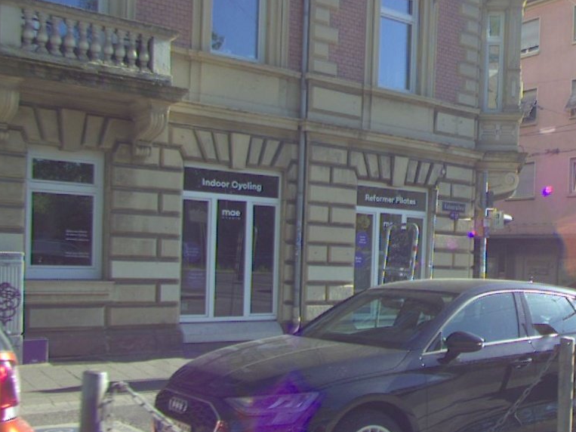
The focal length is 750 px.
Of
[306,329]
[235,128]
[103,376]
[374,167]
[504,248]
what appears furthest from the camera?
[504,248]

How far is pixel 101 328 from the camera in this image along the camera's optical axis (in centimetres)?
1184

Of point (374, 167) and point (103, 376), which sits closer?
point (103, 376)

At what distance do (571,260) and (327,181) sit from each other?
19524mm

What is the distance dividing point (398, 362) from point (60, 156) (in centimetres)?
835

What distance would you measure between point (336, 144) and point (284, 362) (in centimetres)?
964

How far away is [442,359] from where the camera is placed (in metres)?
4.91

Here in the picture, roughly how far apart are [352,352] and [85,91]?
26.5ft

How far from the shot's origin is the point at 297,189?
13605 mm

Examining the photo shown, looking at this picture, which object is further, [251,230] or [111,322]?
[251,230]

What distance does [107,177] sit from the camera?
12.0 m

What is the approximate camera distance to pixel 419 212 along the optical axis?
15.2 metres

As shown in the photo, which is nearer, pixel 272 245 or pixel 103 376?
pixel 103 376

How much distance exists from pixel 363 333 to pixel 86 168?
25.6ft

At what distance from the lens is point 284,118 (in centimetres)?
1337

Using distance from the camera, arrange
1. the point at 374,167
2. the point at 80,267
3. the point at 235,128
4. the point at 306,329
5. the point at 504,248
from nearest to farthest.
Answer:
the point at 306,329
the point at 80,267
the point at 235,128
the point at 374,167
the point at 504,248

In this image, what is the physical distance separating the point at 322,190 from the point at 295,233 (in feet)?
2.99

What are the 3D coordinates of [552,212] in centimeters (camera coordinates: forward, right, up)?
(3086, 1130, 18)

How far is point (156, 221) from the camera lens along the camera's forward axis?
12.3 metres

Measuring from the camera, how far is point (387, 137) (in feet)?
47.2

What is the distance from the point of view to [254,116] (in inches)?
515

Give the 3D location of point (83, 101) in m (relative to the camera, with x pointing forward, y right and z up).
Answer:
(11.80, -2.99, 1.62)

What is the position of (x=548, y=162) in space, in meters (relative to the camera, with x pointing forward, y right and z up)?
(31.17, 11.17, 2.24)
